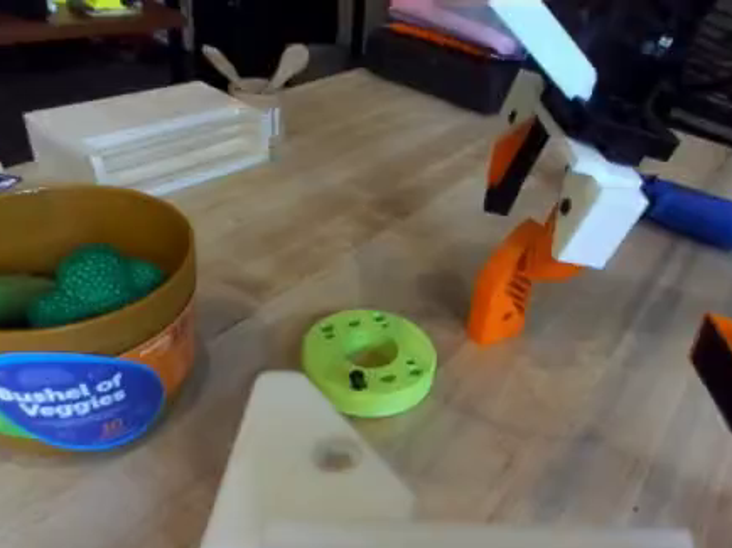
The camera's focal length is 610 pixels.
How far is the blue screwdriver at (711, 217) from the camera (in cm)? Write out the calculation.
True size ≈ 4.4 cm
Edge pixels: (704, 241), (718, 198)
Size in the image = √((718 - 704)² + (241 - 198)²) = 45 px
Distance from the camera = focal length × true size / size in the image = 610 × 4.4 / 45 = 59.6 cm
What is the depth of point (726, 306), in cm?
53.9
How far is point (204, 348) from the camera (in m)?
0.418
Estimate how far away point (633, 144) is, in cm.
34.6
